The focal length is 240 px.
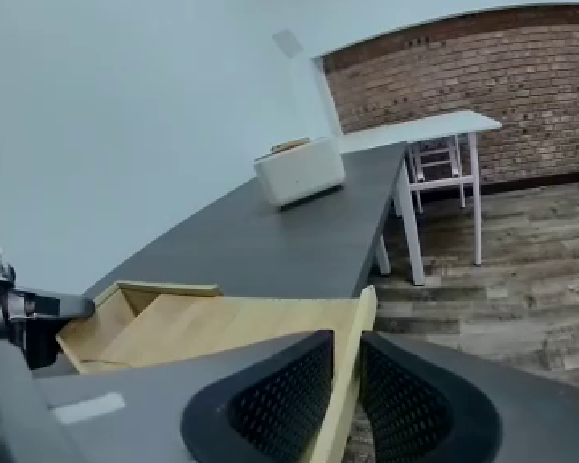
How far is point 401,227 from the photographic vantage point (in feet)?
5.42

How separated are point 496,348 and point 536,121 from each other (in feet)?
5.45

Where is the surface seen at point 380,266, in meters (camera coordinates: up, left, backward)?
(-0.200, -0.502, -1.288)

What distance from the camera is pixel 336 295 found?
25.9 centimetres

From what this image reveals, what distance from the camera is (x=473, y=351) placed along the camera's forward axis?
680mm

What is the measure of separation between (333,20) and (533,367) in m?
2.24

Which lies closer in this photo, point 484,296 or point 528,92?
point 484,296

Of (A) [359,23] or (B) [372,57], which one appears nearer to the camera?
(A) [359,23]

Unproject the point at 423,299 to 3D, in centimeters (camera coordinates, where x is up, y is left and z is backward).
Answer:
(-33.8, -62.4, -101.4)

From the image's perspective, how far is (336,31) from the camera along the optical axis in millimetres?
1402

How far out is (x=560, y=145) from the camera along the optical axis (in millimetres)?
1021

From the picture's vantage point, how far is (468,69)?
3.864 feet

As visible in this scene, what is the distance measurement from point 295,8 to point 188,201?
1.64m

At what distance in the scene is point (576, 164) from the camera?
0.99 m

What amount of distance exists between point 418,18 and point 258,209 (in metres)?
1.65

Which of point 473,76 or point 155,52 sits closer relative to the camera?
point 155,52

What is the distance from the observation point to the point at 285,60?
5.193 feet

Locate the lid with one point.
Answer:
(224, 327)
